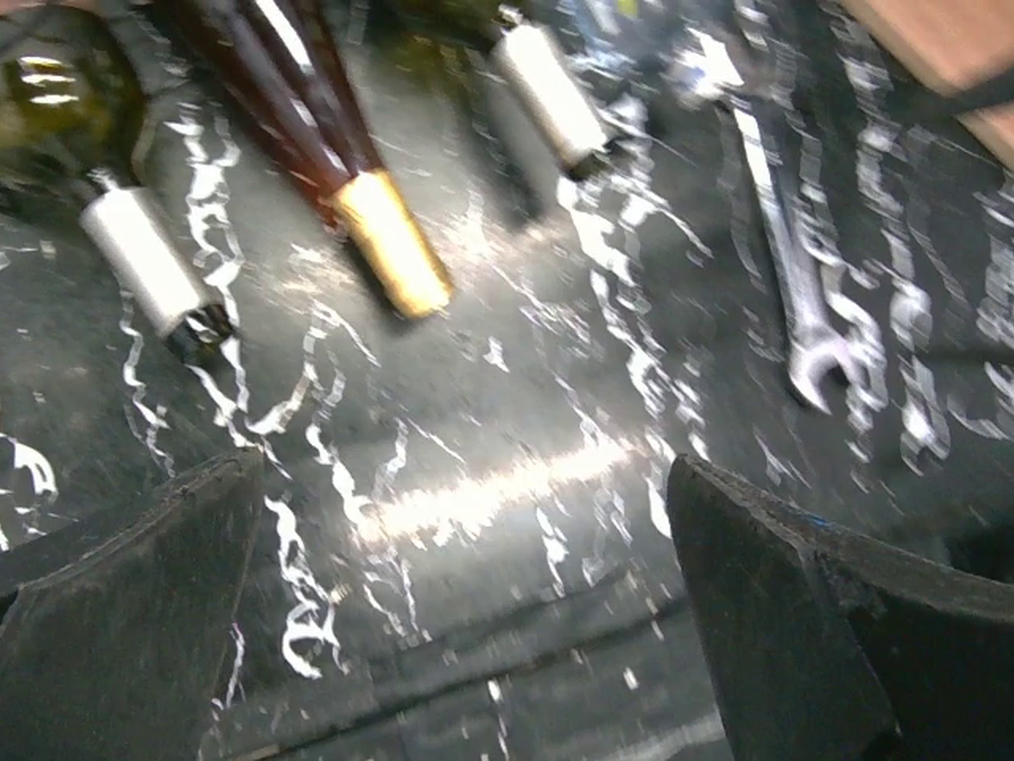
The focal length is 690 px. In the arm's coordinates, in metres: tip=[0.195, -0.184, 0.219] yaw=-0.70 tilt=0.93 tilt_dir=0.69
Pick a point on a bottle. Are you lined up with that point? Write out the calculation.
Bottle: at (38, 111)
Where the gripper would land if lowered straight down: (373, 433)
Gap right in the image ≈ -0.132 m
Gap up in the image ≈ 0.123 m
Image right, in the arm's axes = (cos(yaw), sin(yaw)) = (cos(-0.70), sin(-0.70)) = (0.765, -0.644)
Image up, in the arm's axes = (-sin(yaw), cos(yaw)) = (0.644, 0.765)
Move = gap right × image right + gap up × image up = -0.132 × (0.765, -0.644) + 0.123 × (0.644, 0.765) = (-0.022, 0.179) m
New position = tip + move = (0.195, -0.184) + (-0.022, 0.179) = (0.173, -0.005) m
Distance to move = √((-0.022)² + 0.179²) = 0.180 m
Lined up (within 0.02 m)? 0.180 ≥ 0.02, so no
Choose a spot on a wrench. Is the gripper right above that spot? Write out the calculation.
Wrench: at (818, 347)
Where the gripper would land if lowered straight down: (373, 433)
Gap right in the image ≈ 0.253 m
Gap up in the image ≈ 0.047 m
Image right, in the arm's axes = (cos(yaw), sin(yaw)) = (cos(-0.70), sin(-0.70)) = (0.765, -0.644)
Image up, in the arm's axes = (-sin(yaw), cos(yaw)) = (0.644, 0.765)
Move = gap right × image right + gap up × image up = 0.253 × (0.765, -0.644) + 0.047 × (0.644, 0.765) = (0.224, -0.127) m
New position = tip + move = (0.195, -0.184) + (0.224, -0.127) = (0.419, -0.311) m
Distance to move = √(0.224² + (-0.127)²) = 0.257 m
Lined up (within 0.02 m)? 0.257 ≥ 0.02, so no
